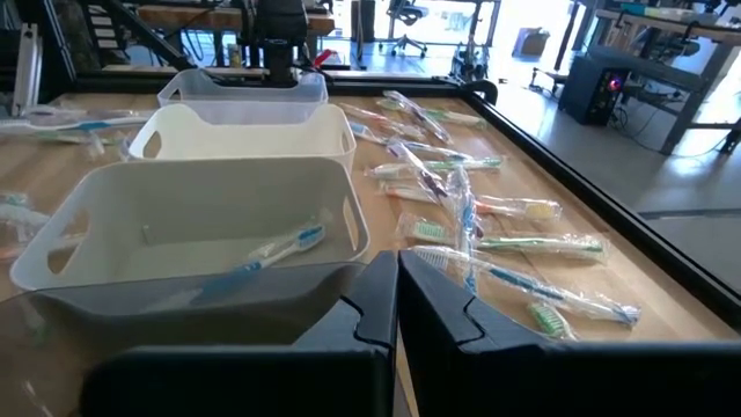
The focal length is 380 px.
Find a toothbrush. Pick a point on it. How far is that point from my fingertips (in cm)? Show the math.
Where the fingertips would meet: at (404, 270), depth: about 10.9 cm
Toothbrush: at (618, 313), depth: about 29.9 cm
Ahead = object depth - fingertip depth = 29.9 - 10.9 = 19.0 cm
Right of the fingertips: about 18.9 cm
Down from the fingertips: about 6.7 cm
Straight-line distance = sqrt(ahead^2 + right^2 + down^2) = sqrt(19.0^2 + 18.9^2 + 6.7^2) = 27.6 cm
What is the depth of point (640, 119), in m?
3.15
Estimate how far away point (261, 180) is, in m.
0.33
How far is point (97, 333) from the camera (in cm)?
20.5
